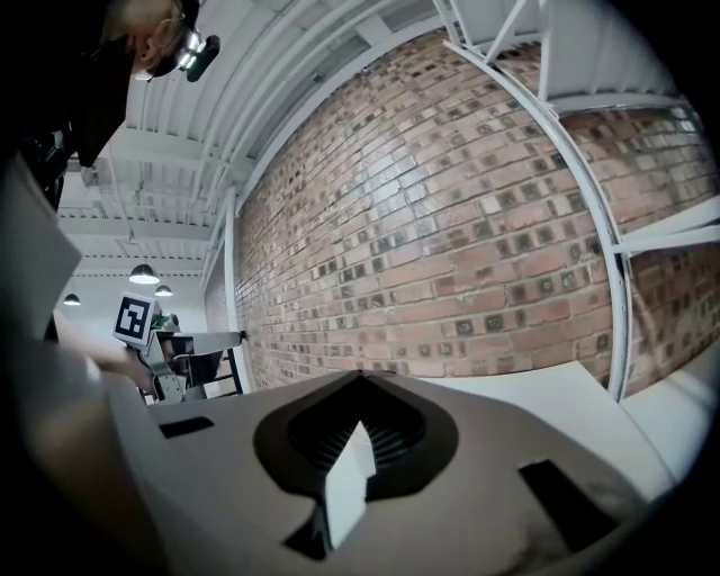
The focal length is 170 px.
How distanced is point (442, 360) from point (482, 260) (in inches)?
11.84

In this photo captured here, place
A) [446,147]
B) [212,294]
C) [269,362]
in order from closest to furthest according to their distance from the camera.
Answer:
[446,147] < [269,362] < [212,294]

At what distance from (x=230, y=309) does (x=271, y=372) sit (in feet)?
2.053

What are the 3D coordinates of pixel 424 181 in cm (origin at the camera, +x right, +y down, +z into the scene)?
(19.5, -31.7, 45.9)

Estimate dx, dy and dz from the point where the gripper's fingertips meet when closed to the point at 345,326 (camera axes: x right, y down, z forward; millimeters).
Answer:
(-54, 117, 563)

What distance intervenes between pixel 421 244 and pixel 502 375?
1.407 feet

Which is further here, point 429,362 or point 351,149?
point 351,149

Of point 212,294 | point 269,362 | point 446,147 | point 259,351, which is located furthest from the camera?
point 212,294

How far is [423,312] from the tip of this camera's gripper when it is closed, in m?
0.423

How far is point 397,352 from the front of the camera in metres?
0.533

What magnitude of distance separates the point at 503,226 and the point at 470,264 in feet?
0.430

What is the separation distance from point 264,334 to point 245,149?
1.888 meters

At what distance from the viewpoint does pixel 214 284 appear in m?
2.267

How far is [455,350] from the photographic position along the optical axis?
0.426m

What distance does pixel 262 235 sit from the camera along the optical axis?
46.76 inches

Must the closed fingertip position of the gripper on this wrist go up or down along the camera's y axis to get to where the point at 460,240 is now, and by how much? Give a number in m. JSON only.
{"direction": "up", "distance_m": 0.173}

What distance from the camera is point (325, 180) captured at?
73.2 cm

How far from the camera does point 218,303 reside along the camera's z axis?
203.9 cm

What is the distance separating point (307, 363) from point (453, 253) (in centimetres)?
85.8

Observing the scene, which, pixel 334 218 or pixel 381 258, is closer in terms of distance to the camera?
pixel 381 258

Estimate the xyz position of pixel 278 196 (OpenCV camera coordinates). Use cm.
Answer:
(-57.4, -61.5, 103.7)

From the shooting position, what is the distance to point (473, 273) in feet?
1.304

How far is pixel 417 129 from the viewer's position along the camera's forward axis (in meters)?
0.450

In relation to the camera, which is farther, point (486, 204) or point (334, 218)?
point (334, 218)

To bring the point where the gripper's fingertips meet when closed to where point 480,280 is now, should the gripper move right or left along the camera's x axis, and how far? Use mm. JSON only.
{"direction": "right", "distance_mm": 315}

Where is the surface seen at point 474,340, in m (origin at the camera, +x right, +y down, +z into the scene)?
(0.302, 0.149, 0.395)

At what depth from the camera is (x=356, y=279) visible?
63.4cm
